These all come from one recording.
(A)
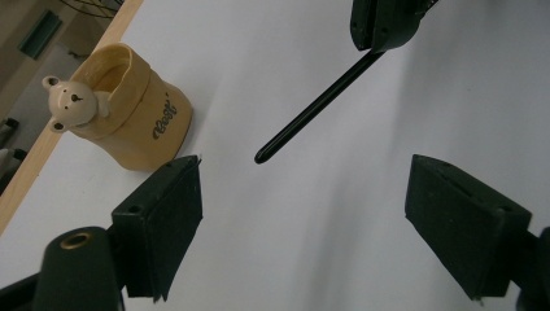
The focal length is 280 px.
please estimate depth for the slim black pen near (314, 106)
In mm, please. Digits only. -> 126
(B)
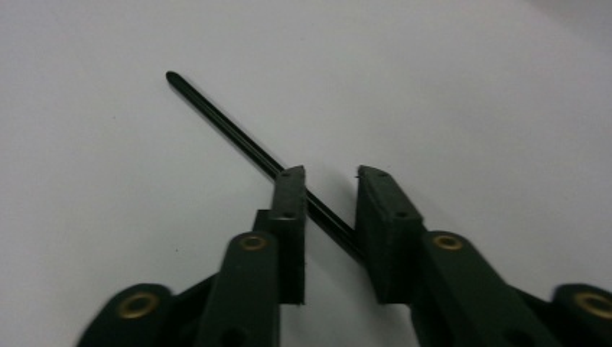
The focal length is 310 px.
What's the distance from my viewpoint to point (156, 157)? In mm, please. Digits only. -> 118
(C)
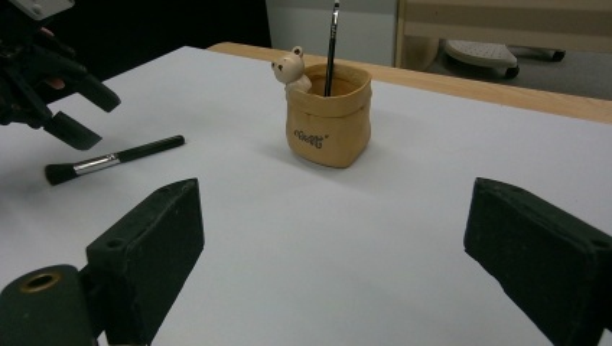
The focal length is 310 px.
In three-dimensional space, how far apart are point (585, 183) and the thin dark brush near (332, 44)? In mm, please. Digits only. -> 246
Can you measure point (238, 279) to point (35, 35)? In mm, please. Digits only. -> 290
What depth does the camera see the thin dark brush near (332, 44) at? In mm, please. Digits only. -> 300
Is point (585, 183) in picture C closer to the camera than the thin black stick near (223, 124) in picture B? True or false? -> False
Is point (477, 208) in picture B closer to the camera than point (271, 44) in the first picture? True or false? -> True
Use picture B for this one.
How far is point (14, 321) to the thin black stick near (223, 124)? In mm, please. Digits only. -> 90
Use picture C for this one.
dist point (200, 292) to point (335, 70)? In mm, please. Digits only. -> 228
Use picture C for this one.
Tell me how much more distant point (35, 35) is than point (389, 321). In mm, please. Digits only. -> 97
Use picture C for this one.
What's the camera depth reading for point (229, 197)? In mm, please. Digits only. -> 291
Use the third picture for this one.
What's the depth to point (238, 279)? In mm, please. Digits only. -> 223
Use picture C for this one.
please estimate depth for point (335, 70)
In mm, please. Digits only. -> 305
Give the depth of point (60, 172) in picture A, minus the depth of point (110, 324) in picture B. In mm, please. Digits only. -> 257
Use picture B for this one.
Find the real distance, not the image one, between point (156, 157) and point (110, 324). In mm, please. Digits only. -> 77
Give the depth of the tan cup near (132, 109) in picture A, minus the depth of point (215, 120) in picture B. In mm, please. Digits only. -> 83
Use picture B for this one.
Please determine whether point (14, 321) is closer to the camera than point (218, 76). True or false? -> True
